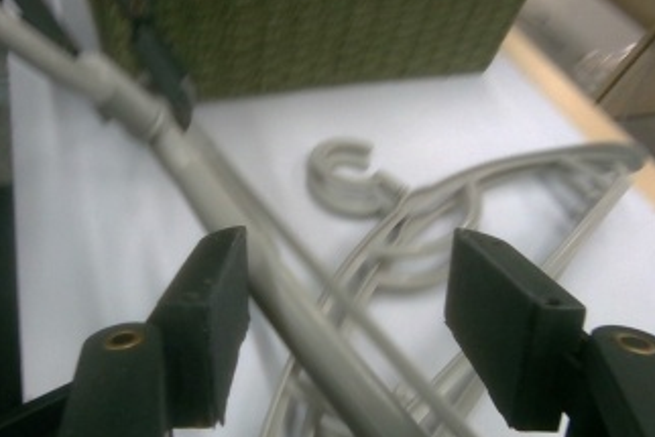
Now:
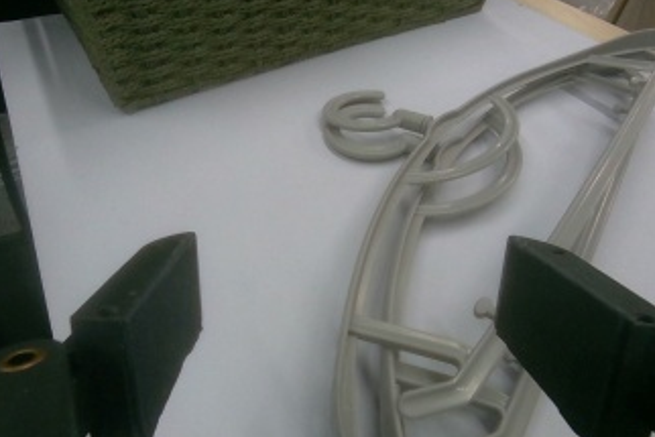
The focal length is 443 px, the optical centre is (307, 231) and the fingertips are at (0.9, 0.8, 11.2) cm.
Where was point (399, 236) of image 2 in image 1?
[352, 297]
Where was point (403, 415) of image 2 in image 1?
out of view
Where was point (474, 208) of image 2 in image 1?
[424, 285]
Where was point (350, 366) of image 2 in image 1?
[280, 415]
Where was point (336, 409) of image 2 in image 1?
out of view
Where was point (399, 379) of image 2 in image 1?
out of view
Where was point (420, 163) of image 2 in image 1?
[387, 231]
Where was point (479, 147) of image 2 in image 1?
[445, 221]
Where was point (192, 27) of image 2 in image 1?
[205, 45]
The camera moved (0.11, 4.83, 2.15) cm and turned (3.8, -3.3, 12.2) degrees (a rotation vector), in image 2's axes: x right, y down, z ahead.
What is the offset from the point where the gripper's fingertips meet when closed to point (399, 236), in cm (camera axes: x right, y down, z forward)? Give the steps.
Match in image 1: (352, 297)
Lens distortion: small
Without the rotation = (352, 297) rotated by (-3.8, 3.3, -12.2) degrees = (395, 314)
Shift in y = 314 - 236 = 78 px
Pixels from centre = 314 - 231 = 83 px
Depth = (focal length * move down - pixels from centre * move ahead) / shift = (443 * 4.83 - 83 * 2.15) / 78 = (2139.69 - 178.45) / 78 = 1961.24 / 78 = 25.1 cm
Right of the camera = (x - centre x) * depth / focal length = (399 - 307) * 25.1 / 443 = 5.2 cm
Down from the camera = (y - centre y) * depth / focal length = (236 - 231) * 25.1 / 443 = 0.3 cm
From the fingertips = (right, down, depth) - fingertips = (5.2, 0.3, 25.1) - (0.9, 0.8, 11.2) = (4.3, -0.5, 13.9) cm
Would closing now pinch that exact spot? no
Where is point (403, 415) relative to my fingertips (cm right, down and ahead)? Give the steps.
Match in image 1: out of view, so can't triangulate
Depth by eye ~ 17.6 cm
Right of the camera = (x - centre x) * depth / focal length = (403 - 307) * 17.6 / 443 = 3.8 cm
Down from the camera = (y - centre y) * depth / focal length = (415 - 231) * 17.6 / 443 = 7.3 cm
From the fingertips = (right, down, depth) - fingertips = (3.8, 7.3, 17.6) - (0.9, 0.8, 11.2) = (2.9, 6.5, 6.4) cm
Would closing now pinch that exact spot? no
